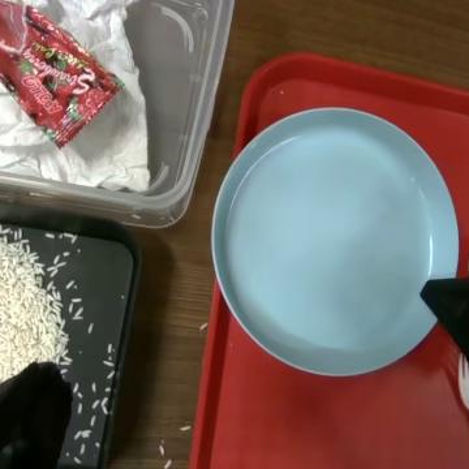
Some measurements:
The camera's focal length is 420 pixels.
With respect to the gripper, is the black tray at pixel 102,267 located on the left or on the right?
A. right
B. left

B. left

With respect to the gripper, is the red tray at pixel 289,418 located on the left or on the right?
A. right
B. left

A. right

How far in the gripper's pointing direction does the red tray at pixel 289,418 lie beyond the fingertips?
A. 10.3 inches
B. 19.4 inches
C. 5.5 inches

C. 5.5 inches

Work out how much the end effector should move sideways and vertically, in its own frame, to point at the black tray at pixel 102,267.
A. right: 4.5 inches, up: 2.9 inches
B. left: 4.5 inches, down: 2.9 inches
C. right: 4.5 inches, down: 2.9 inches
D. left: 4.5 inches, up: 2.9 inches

B. left: 4.5 inches, down: 2.9 inches

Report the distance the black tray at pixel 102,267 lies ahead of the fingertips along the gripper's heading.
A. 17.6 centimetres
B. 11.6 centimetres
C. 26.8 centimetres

A. 17.6 centimetres

